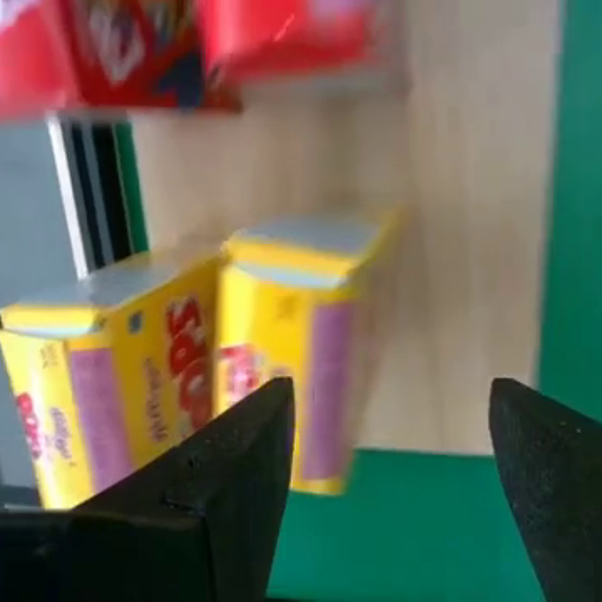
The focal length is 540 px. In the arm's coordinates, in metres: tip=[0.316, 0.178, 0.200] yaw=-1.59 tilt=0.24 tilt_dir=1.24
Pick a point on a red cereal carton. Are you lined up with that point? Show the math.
Red cereal carton: pixel (32, 57)
Where the gripper would land: (442, 258)
Offset right in the image ≈ -0.097 m
Offset up in the image ≈ 0.073 m
Image right, in the arm's axes = (cos(yaw), sin(yaw)) = (cos(-1.59), sin(-1.59)) = (-0.019, -1.000)
Image up, in the arm's axes = (-sin(yaw), cos(yaw)) = (1.000, -0.019)
Move = offset right × image right + offset up × image up = -0.097 × (-0.019, -1.000) + 0.073 × (1.000, -0.019) = (0.075, 0.096) m
Target = tip + move = (0.316, 0.178) + (0.075, 0.096) = (0.391, 0.274) m
Distance to move = √(0.075² + 0.096²) = 0.122 m
Lined up (within 0.02 m)? 0.122 ≥ 0.02, so no
